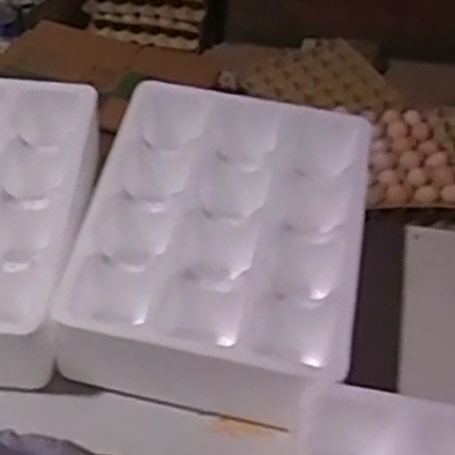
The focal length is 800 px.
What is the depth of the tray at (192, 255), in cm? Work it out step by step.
Edge pixels: (244, 96), (190, 409)
Real size: about 22.9 cm
Size in the image = sqrt((244 - 190)^2 + (409 - 96)^2) = 318 px
Distance from the camera = focal length * real size / size in the image = 800 * 22.9 / 318 = 57.6 cm
